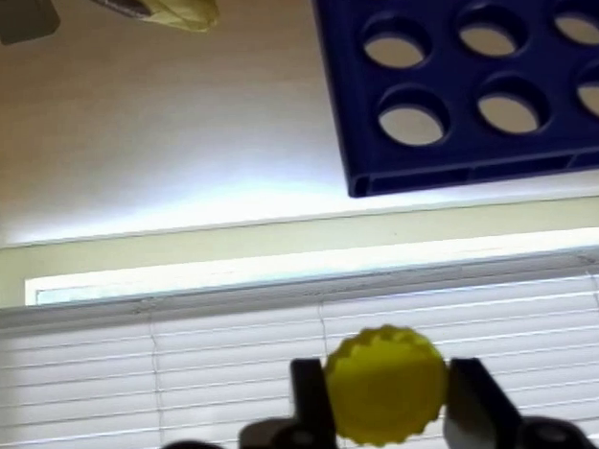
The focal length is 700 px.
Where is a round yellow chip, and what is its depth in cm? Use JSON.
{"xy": [384, 370], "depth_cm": 16.1}
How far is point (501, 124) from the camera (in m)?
0.251
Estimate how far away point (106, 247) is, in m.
0.848
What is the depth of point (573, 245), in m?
0.869
